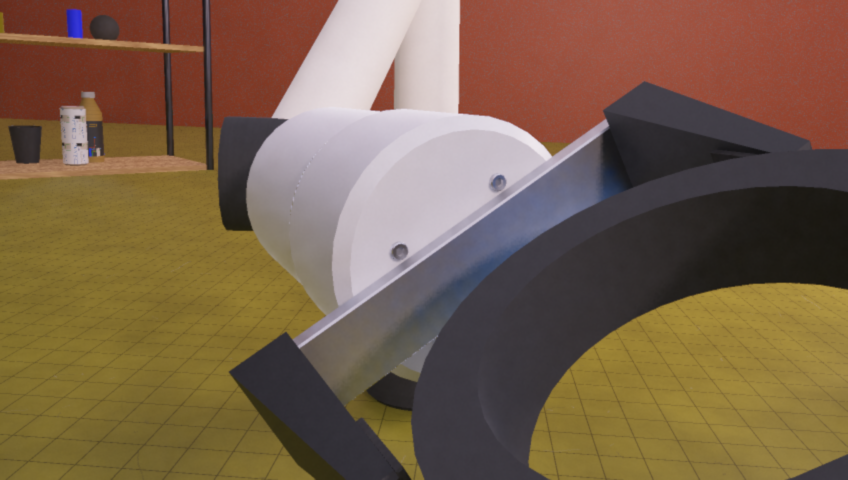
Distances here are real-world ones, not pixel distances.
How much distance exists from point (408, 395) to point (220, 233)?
639 mm

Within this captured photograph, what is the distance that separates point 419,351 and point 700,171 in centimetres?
8.8

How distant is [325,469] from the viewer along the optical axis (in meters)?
0.145

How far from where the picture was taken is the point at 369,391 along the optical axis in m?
0.517

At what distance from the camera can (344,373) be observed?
0.185 metres

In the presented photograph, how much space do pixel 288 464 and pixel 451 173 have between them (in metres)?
0.291

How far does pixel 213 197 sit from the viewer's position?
4.499 ft

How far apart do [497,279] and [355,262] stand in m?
0.044

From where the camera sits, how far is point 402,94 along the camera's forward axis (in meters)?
0.488

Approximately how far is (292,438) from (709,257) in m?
0.098

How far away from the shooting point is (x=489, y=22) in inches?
123.68

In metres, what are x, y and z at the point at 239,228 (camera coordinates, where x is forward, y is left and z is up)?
(0.368, 0.094, 0.006)

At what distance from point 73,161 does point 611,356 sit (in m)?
1.446

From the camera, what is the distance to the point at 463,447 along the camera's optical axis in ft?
0.385

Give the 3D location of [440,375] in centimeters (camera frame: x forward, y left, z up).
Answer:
(13.7, -0.3, -2.6)

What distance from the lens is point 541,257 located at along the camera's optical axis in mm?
158

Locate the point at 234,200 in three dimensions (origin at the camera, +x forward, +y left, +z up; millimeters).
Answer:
(348, 91, 19)

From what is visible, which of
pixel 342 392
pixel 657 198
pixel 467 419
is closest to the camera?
pixel 467 419

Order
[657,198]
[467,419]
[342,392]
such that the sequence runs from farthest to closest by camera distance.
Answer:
[342,392]
[657,198]
[467,419]

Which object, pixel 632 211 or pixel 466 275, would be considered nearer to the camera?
pixel 632 211

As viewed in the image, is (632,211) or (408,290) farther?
(408,290)

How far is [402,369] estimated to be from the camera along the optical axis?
7.89 inches
